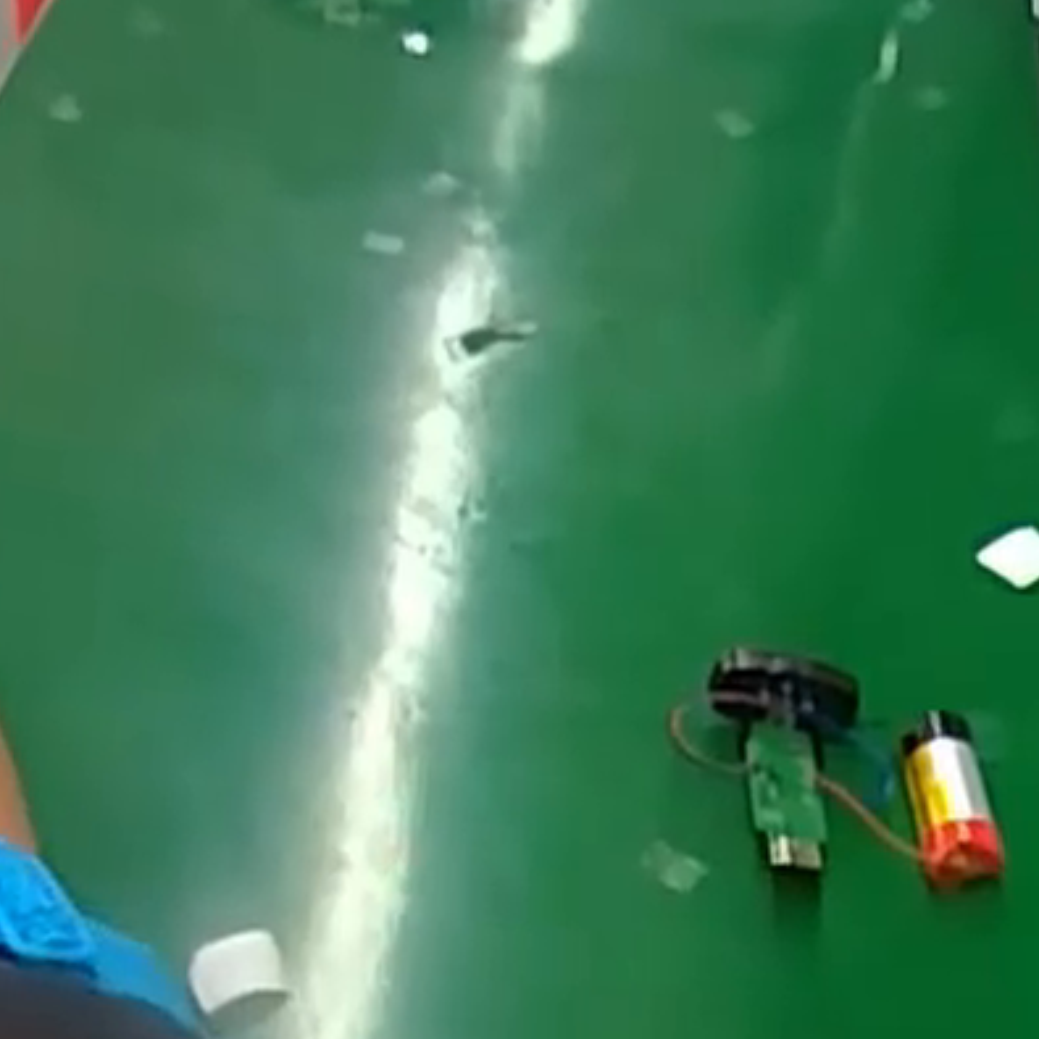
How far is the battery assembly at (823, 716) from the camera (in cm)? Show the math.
Edge pixels: (676, 745), (975, 745)
Physical size: about 6.5 cm
Size in pixels = 975 - 676 = 299 px
Focal length: about 1960 px
Distance from the camera = focal length * physical size / size in pixels = 1960 * 6.5 / 299 = 42.6 cm
